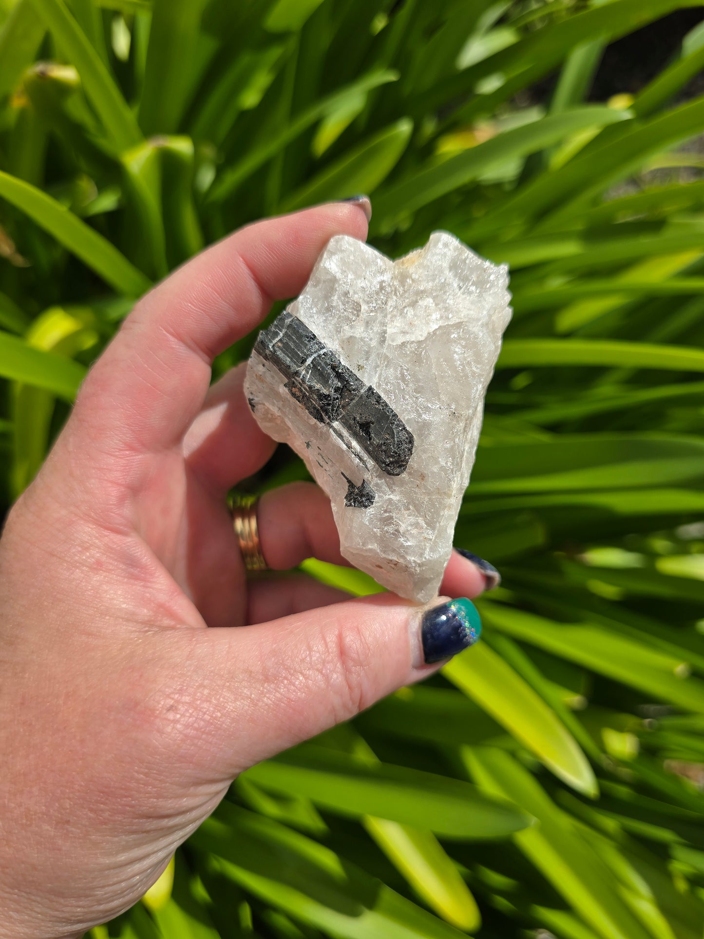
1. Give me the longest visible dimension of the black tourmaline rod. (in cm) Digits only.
3.5
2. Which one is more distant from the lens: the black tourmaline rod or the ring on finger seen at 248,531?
ring on finger
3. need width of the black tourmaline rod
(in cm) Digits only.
1.1
